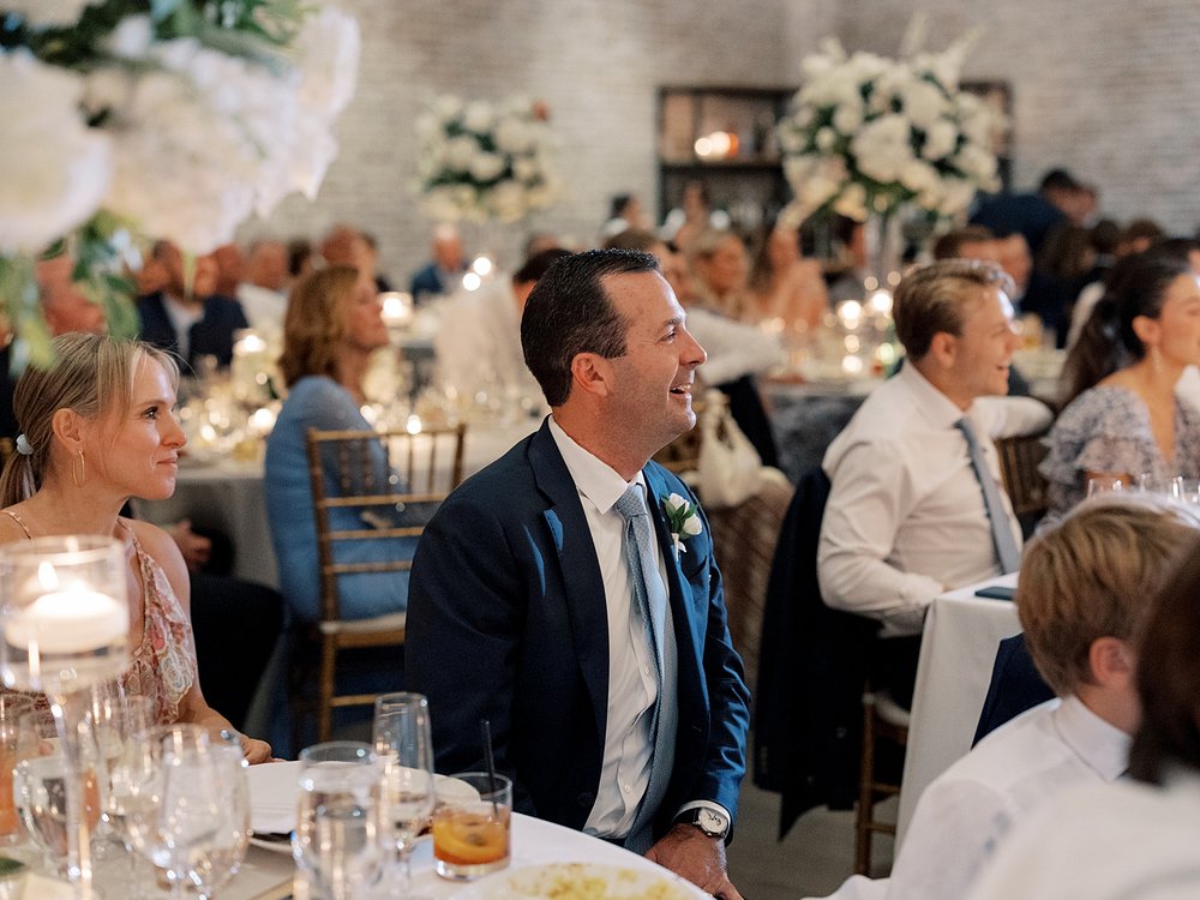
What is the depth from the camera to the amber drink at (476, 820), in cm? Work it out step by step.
Edges: (471, 772), (471, 880)
Real size across the view ≈ 11.7 cm
Size in the image = 880 − 772 = 108 px
Focal length ≈ 1470 px
Distance from the camera = focal length × real size / size in the image = 1470 × 11.7 / 108 = 159.2 cm
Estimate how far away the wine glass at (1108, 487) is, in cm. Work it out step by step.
Edges: (1086, 491), (1129, 482)
Real size across the view ≈ 9.3 cm
Size in the image = √((1129 − 1086)² + (491 − 482)²) = 44 px
Distance from the camera = focal length × real size / size in the image = 1470 × 9.3 / 44 = 310.7 cm
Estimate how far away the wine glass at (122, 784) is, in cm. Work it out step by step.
Edges: (119, 689), (134, 892)
Real size across the view ≈ 21.9 cm
Size in the image = √((134 − 119)² + (892 − 689)²) = 204 px
Distance from the camera = focal length × real size / size in the image = 1470 × 21.9 / 204 = 157.8 cm
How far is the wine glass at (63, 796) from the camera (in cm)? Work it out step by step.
Edges: (58, 737), (73, 883)
Real size across the view ≈ 15.0 cm
Size in the image = √((73 − 58)² + (883 − 737)²) = 147 px
Distance from the camera = focal length × real size / size in the image = 1470 × 15.0 / 147 = 150.0 cm
